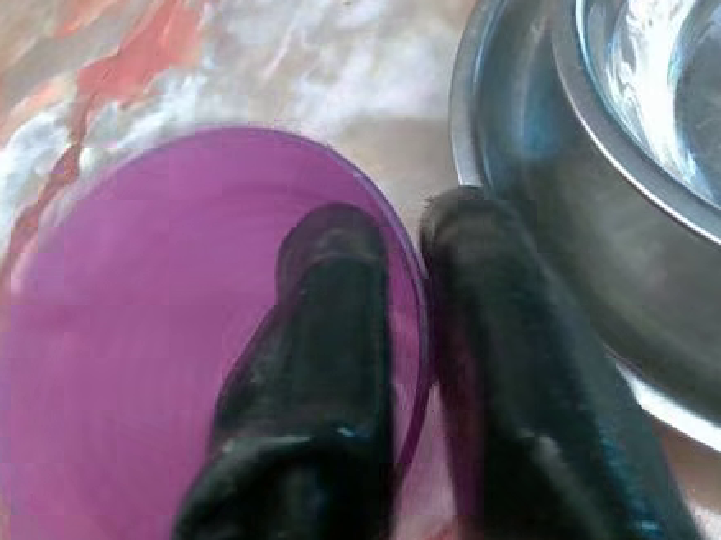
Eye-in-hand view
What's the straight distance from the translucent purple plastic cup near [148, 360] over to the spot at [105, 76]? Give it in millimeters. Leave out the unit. 178
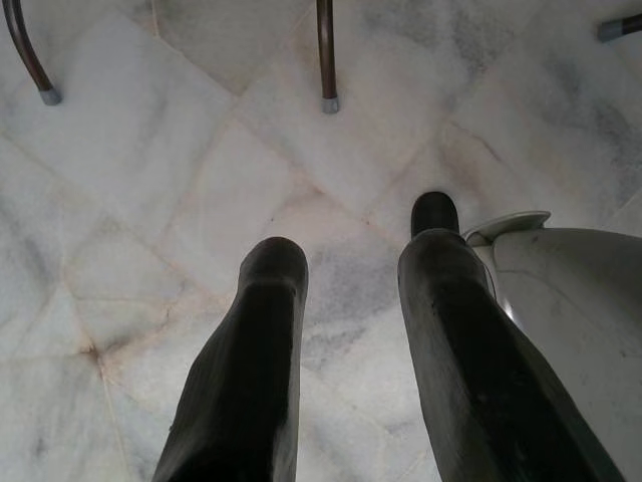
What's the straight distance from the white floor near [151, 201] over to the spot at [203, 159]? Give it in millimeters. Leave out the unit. 103
